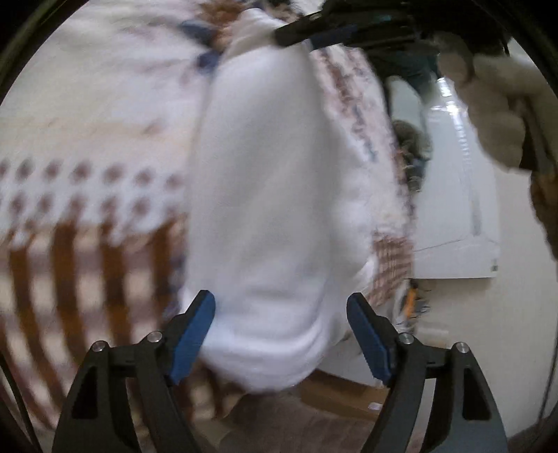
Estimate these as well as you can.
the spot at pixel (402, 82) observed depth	570 mm
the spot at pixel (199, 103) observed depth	156 mm
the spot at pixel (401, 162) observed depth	605 mm
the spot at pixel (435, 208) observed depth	781 mm
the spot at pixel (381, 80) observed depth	615 mm
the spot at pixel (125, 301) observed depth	115 mm
